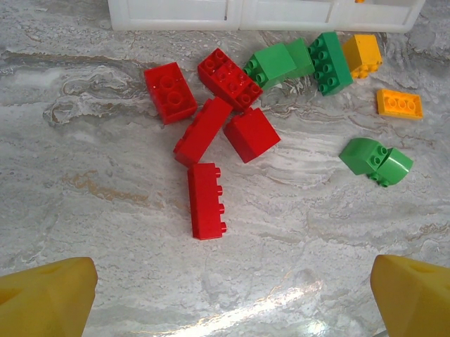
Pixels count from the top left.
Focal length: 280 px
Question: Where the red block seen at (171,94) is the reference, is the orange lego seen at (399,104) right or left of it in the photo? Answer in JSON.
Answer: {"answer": "right"}

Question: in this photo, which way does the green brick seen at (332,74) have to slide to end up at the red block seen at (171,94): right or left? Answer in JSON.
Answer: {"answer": "left"}

